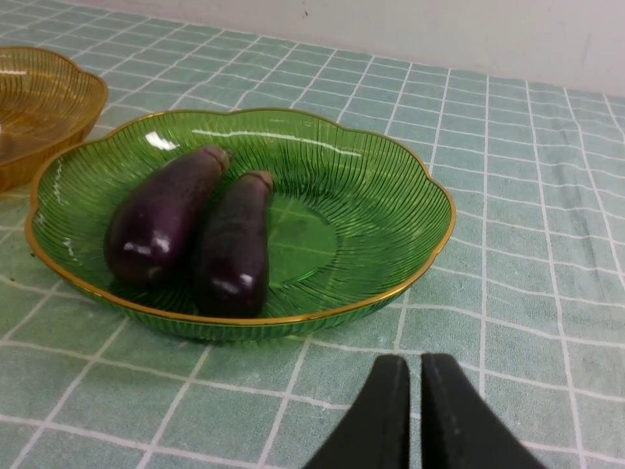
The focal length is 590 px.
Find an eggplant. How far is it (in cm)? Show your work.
Pixel: (158, 212)
Edges: (129, 194), (193, 225)
Size in the image = √((193 − 129)² + (225 − 194)²) = 71 px
Actual size ≈ 4.2 cm
Depth = focal length × actual size / size in the image = 590 × 4.2 / 71 = 34.9 cm
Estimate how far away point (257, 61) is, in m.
0.668
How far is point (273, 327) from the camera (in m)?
0.276
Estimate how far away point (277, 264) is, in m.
0.369
